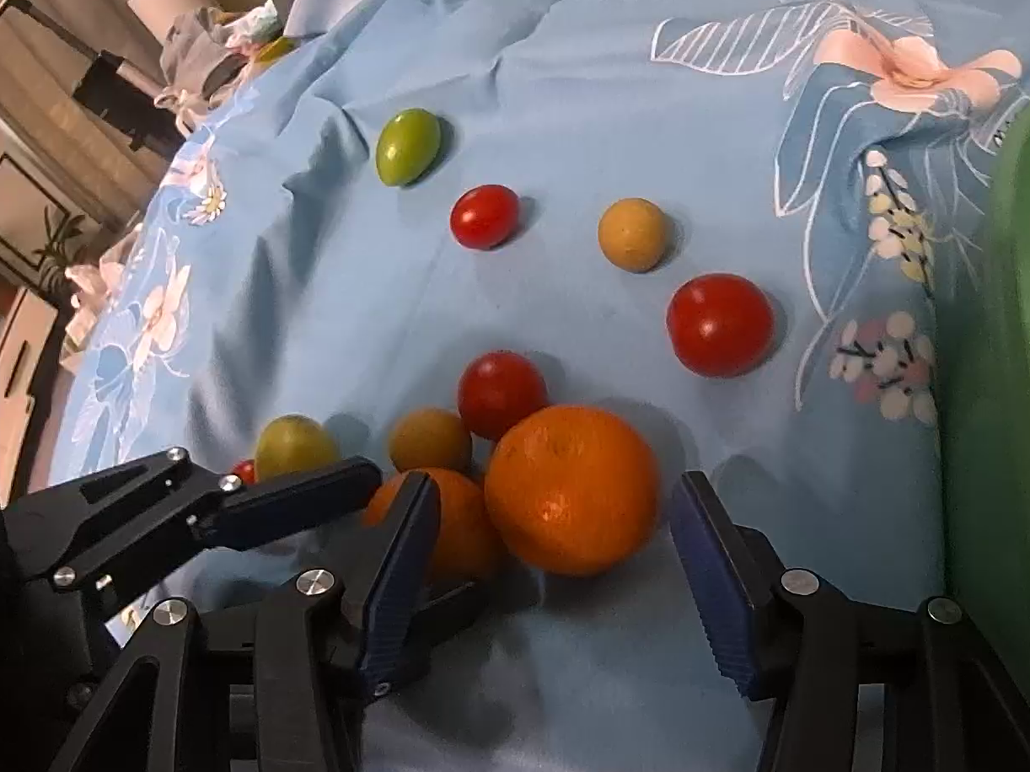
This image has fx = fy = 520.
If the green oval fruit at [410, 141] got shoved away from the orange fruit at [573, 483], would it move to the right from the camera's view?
no
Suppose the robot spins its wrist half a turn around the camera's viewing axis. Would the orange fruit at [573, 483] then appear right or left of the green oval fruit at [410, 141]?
left
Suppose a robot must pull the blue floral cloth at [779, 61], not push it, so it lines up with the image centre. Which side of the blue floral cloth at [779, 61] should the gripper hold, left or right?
left
